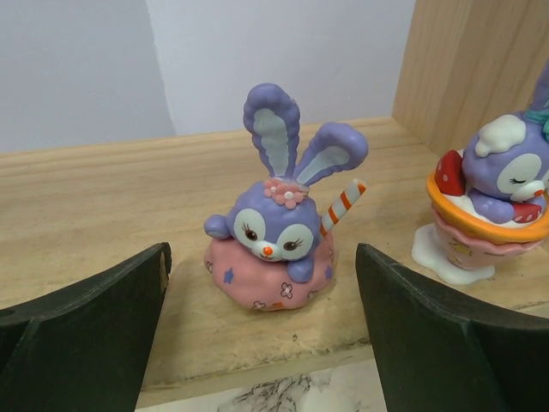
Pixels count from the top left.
**side-to-side offset of the orange cup at (473, 221) from fingertips
A) right: 8 cm
B) left: 8 cm**
A

**Give the depth of the orange cup at (473, 221) relative to the camera.
A) 19 cm
B) 12 cm**
B

**Is the pink cushion at (257, 280) positioned less than 4 cm from the arm's fingertips?
A) No
B) Yes**
B

